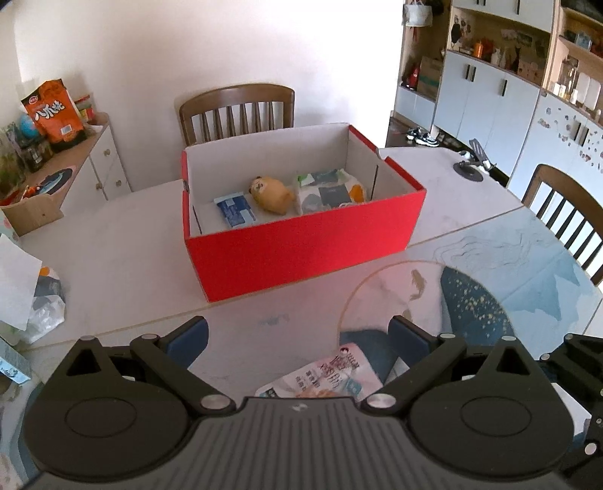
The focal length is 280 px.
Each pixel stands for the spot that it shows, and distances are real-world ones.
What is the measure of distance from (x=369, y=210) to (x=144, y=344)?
0.849 feet

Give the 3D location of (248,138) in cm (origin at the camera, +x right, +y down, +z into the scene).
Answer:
(-7.6, -17.3, 40.5)

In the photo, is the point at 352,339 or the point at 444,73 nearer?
the point at 352,339

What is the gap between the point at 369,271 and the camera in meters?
0.36

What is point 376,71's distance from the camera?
108.5 cm

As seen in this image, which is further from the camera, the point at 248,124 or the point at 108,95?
the point at 248,124

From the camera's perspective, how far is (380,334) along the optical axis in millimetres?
300

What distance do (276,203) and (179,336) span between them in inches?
12.79

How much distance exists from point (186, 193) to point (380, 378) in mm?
295

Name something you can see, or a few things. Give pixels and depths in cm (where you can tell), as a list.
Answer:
- patterned pouch (330, 192): 40.9 cm
- orange snack bag (53, 111)
- plastic bag (42, 305)
- snack packet (332, 377): 24.9 cm
- wooden chair (237, 94): 95.1 cm
- blue packet (234, 211): 41.9 cm

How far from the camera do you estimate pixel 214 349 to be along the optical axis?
0.28m

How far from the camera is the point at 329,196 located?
408mm

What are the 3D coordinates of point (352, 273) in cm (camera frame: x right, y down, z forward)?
(7.0, 2.9, 36.1)

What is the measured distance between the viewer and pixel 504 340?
0.257ft

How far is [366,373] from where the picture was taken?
0.25 m

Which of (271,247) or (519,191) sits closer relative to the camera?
(271,247)

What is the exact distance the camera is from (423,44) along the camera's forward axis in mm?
2136

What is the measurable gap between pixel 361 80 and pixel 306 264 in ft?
3.77
